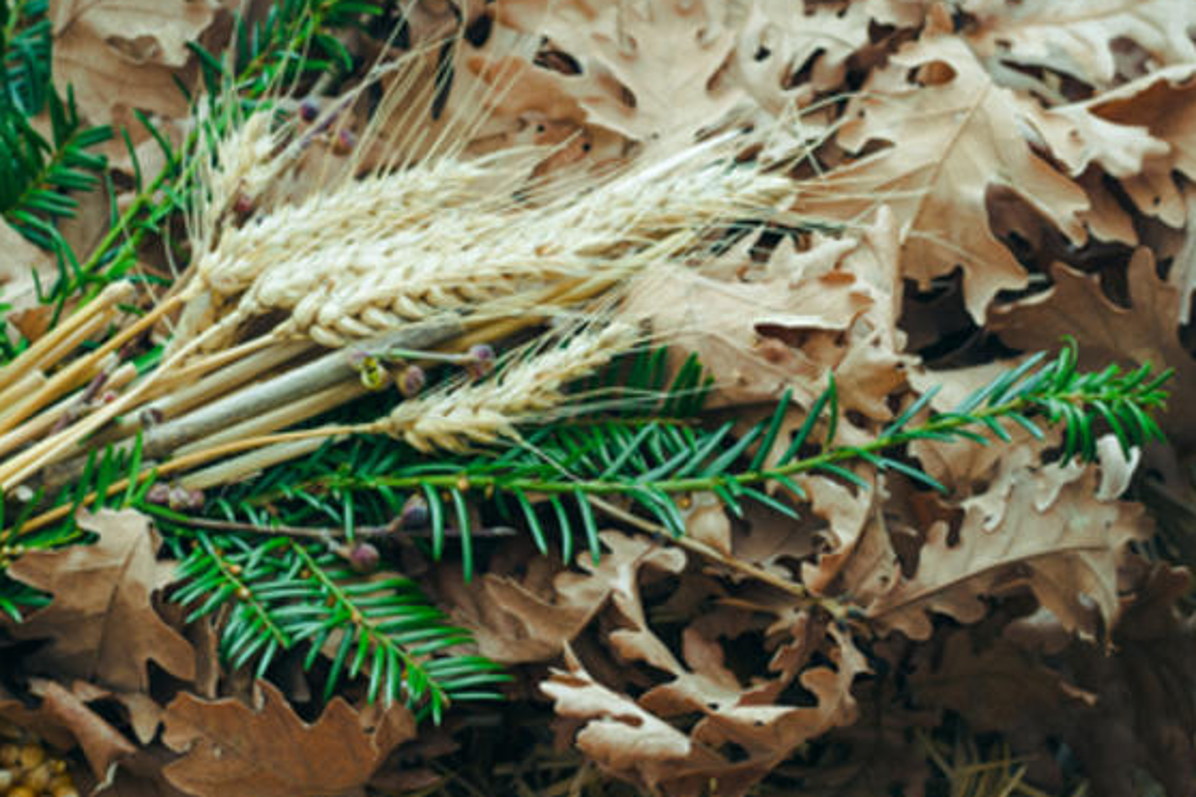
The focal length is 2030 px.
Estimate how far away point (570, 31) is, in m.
0.52
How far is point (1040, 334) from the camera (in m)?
0.51
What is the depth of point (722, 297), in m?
0.48
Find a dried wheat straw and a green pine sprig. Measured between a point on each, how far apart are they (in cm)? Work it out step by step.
Dried wheat straw: pixel (507, 392), depth ≈ 45.9 cm
Green pine sprig: pixel (694, 460), depth ≈ 47.1 cm
Offset across the image ≈ 4.7 cm
Depth offset = 47.1 - 45.9 = 1.2 cm
Straight-line distance = √(offset across the image² + depth offset²) = √(4.7² + 1.2²) = 4.9 cm
